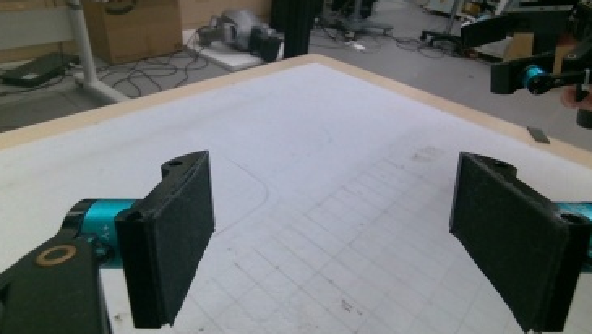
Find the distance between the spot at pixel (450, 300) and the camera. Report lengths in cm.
25.5 cm
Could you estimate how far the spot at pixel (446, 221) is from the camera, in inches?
13.0 in
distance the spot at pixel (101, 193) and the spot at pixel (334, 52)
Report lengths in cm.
274.4 cm
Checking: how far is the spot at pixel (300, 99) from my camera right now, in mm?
530 mm
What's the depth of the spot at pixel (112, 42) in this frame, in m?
2.096 m
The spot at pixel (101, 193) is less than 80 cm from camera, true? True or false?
True
